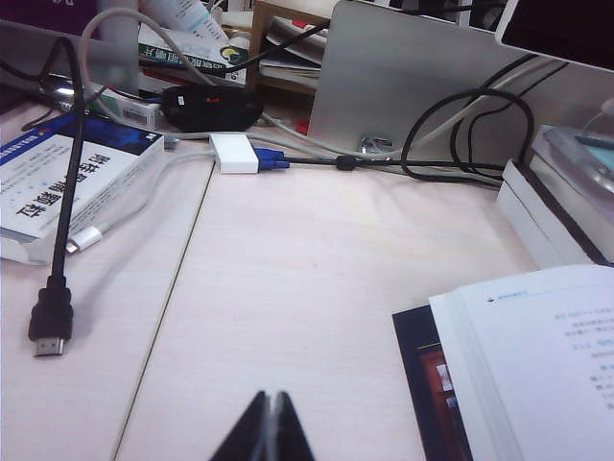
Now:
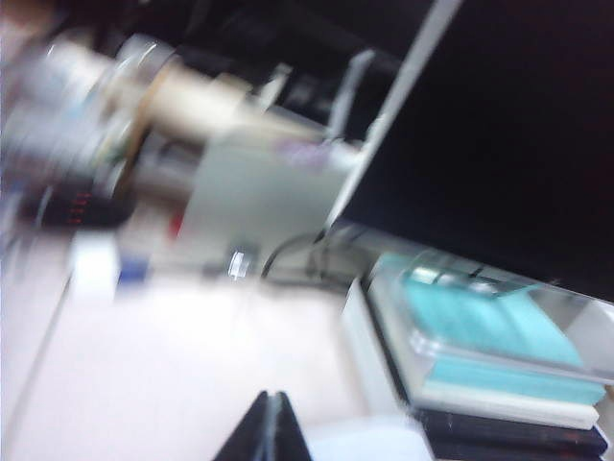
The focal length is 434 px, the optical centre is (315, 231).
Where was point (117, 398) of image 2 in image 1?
[273, 261]
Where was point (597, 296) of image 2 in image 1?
out of view
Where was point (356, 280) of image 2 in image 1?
[511, 162]
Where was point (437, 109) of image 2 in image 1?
out of view
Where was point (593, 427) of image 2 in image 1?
out of view
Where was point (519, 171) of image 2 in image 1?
out of view
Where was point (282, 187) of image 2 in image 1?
[415, 60]
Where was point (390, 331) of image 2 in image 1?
[567, 203]
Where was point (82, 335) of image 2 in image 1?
[231, 211]
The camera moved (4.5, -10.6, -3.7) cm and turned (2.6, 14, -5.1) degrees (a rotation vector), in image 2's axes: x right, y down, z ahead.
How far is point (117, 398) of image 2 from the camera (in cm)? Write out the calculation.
Match in image 1: (273, 261)
Lens distortion: small
Without the rotation = (273, 261) rotated by (-2.6, -14, 5.1) degrees = (157, 274)
Disparity in y = 274 - 398 = -124 px
Pixels from centre = 274 - 231 = 43 px
Depth = (focal length · move down - pixels from centre · move ahead) / disparity = (434 · (-10.6) - 43 · (-3.7)) / (-124) = (-4600.4 - (-159.1)) / (-124) = -4441.3 / (-124) = 35.8 cm
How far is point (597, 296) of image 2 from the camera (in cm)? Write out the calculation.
Match in image 1: out of view, so can't triangulate
Depth ≈ 49.8 cm
